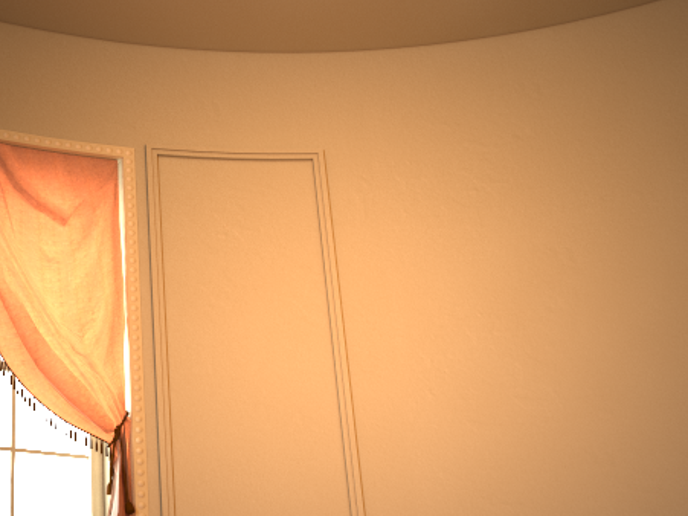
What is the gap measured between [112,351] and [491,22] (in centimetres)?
207

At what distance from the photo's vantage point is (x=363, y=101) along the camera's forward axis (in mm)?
5490

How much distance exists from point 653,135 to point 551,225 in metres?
0.54

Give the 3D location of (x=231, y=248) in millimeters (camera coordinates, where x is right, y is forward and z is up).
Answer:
(-425, 5080, 37)

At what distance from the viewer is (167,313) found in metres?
4.88

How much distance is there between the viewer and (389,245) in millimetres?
5185

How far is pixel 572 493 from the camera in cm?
470

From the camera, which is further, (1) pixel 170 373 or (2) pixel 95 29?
(2) pixel 95 29

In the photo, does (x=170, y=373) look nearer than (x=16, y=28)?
Yes

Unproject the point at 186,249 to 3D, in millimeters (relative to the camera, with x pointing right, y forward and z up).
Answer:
(-586, 5028, 31)

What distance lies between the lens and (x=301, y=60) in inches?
219

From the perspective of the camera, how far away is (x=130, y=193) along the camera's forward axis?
507 centimetres

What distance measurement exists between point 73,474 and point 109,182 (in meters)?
1.11

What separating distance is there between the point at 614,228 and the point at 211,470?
1775 millimetres

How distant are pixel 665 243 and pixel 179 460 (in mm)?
1965

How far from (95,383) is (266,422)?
614mm

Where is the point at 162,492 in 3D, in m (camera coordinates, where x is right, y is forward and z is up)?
(-0.61, 4.52, -0.79)

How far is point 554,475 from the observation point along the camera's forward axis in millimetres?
4742

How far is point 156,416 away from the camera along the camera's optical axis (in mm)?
4677

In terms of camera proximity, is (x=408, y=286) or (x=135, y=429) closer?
(x=135, y=429)

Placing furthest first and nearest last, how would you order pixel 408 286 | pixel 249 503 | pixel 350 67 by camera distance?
1. pixel 350 67
2. pixel 408 286
3. pixel 249 503

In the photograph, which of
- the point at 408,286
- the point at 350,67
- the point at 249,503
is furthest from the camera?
the point at 350,67

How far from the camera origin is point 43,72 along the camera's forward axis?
5.18 meters
